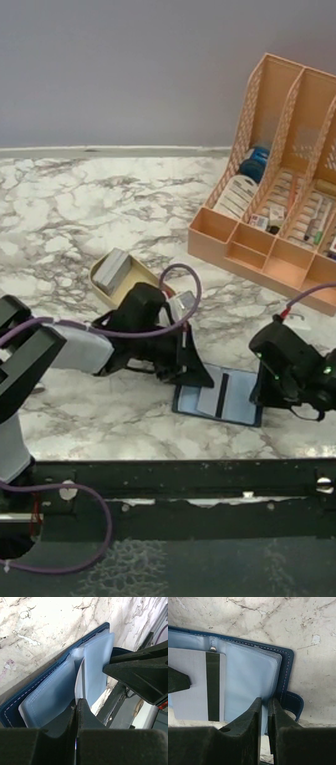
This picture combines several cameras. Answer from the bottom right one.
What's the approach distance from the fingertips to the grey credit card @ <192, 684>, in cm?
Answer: 1.6 cm.
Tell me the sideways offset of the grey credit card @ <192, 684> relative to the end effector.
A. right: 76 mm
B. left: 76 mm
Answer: B
